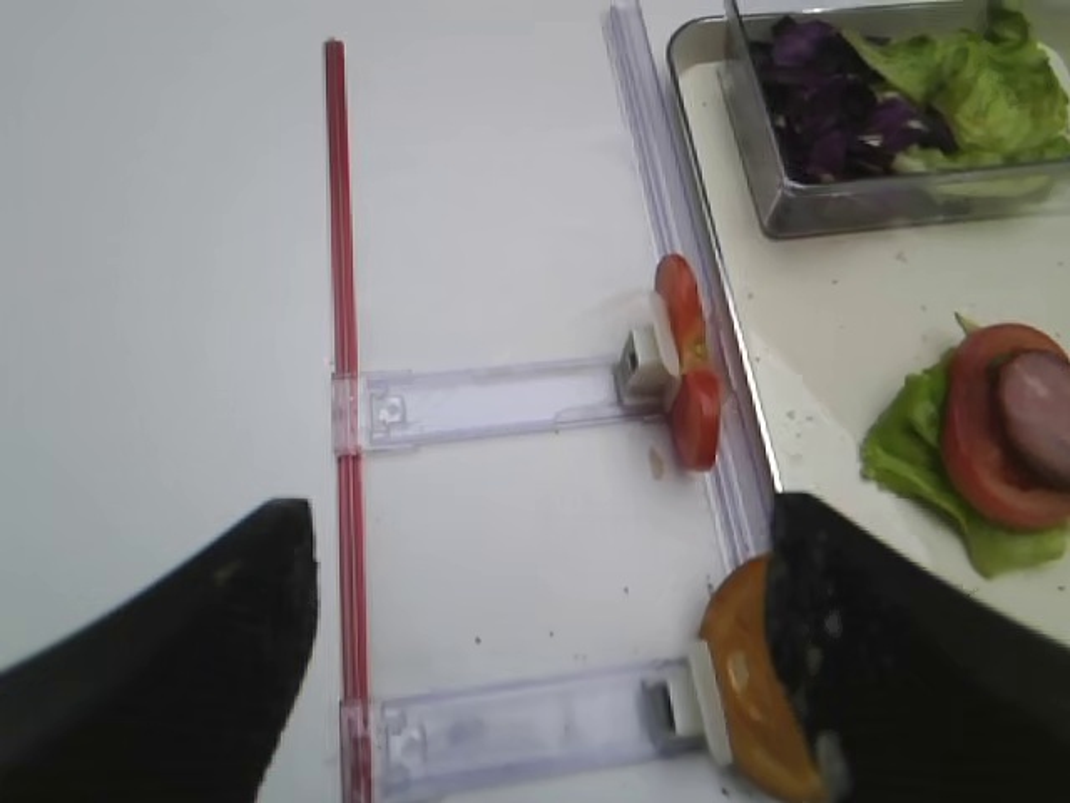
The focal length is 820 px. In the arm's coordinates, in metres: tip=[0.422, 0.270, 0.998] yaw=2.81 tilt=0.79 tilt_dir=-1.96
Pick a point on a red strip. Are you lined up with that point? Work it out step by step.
Red strip: at (351, 489)
Spot straight below the gripper: (501, 664)
Gap right in the picture: about -0.067 m
Gap up in the picture: about 0.073 m
Picture right, in the arm's axes = (cos(yaw), sin(yaw)) = (cos(2.81), sin(2.81)) = (-0.946, 0.326)
Picture up, in the arm's axes = (-sin(yaw), cos(yaw)) = (-0.326, -0.946)
Move = gap right * picture right + gap up * picture up = -0.067 * (-0.946, 0.326) + 0.073 * (-0.326, -0.946) = (0.040, -0.091) m
Target = tip + move = (0.422, 0.270) + (0.040, -0.091) = (0.462, 0.179) m
Length of the move = sqrt(0.040^2 + (-0.091)^2) = 0.099 m
Lined up (within 0.02 m)? 0.099 >= 0.02, so no
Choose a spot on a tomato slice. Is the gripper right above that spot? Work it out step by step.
Tomato slice: at (696, 405)
Spot straight below the gripper: (501, 664)
Gap right in the picture: about 0.076 m
Gap up in the picture: about 0.094 m
Picture right, in the arm's axes = (cos(yaw), sin(yaw)) = (cos(2.81), sin(2.81)) = (-0.946, 0.326)
Picture up, in the arm's axes = (-sin(yaw), cos(yaw)) = (-0.326, -0.946)
Move = gap right * picture right + gap up * picture up = 0.076 * (-0.946, 0.326) + 0.094 * (-0.326, -0.946) = (-0.103, -0.064) m
Target = tip + move = (0.422, 0.270) + (-0.103, -0.064) = (0.319, 0.206) m
Length of the move = sqrt((-0.103)^2 + (-0.064)^2) = 0.121 m
Lined up (within 0.02 m)? 0.121 >= 0.02, so no
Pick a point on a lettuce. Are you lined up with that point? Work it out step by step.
Lettuce: at (900, 447)
Spot straight below the gripper: (501, 664)
Gap right in the picture: about 0.175 m
Gap up in the picture: about 0.090 m
Picture right, in the arm's axes = (cos(yaw), sin(yaw)) = (cos(2.81), sin(2.81)) = (-0.946, 0.326)
Picture up, in the arm's axes = (-sin(yaw), cos(yaw)) = (-0.326, -0.946)
Move = gap right * picture right + gap up * picture up = 0.175 * (-0.946, 0.326) + 0.090 * (-0.326, -0.946) = (-0.195, -0.028) m
Target = tip + move = (0.422, 0.270) + (-0.195, -0.028) = (0.227, 0.242) m
Length of the move = sqrt((-0.195)^2 + (-0.028)^2) = 0.197 m
Lined up (within 0.02 m)? 0.197 >= 0.02, so no
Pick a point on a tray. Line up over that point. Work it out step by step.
Tray: at (845, 313)
Spot straight below the gripper: (501, 664)
Gap right in the picture: about 0.168 m
Gap up in the picture: about 0.164 m
Picture right, in the arm's axes = (cos(yaw), sin(yaw)) = (cos(2.81), sin(2.81)) = (-0.946, 0.326)
Picture up, in the arm's axes = (-sin(yaw), cos(yaw)) = (-0.326, -0.946)
Move = gap right * picture right + gap up * picture up = 0.168 * (-0.946, 0.326) + 0.164 * (-0.326, -0.946) = (-0.212, -0.100) m
Target = tip + move = (0.422, 0.270) + (-0.212, -0.100) = (0.210, 0.170) m
Length of the move = sqrt((-0.212)^2 + (-0.100)^2) = 0.234 m
Lined up already (within 0.02 m)? 0.234 >= 0.02, so no
